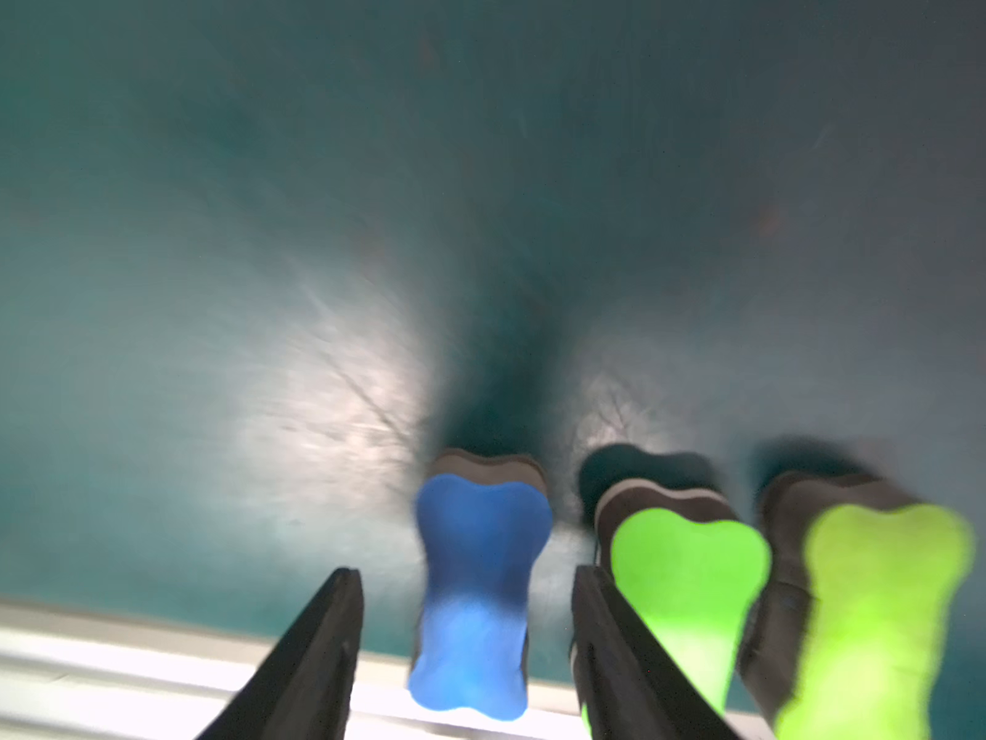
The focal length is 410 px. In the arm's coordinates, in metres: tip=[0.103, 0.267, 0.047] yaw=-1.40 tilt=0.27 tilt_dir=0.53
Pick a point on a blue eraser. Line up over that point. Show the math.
Blue eraser: pixel (482, 532)
Where the gripper would land: (473, 552)
Error right in the picture ~ 0.002 m
Error up in the picture ~ 0.006 m
Picture right, in the arm's axes = (cos(yaw), sin(yaw)) = (cos(-1.40), sin(-1.40)) = (0.170, -0.985)
Picture up, in the arm's axes = (-sin(yaw), cos(yaw)) = (0.985, 0.170)
Move = error right * picture right + error up * picture up = 0.002 * (0.170, -0.985) + 0.006 * (0.985, 0.170) = (0.006, -0.001) m
Goal = tip + move = (0.103, 0.267) + (0.006, -0.001) = (0.109, 0.266) m
Length of the move = sqrt(0.006**2 + (-0.001)**2) = 0.006 m
Lined up before the move (within 0.02 m)? 0.006 < 0.02, so yes
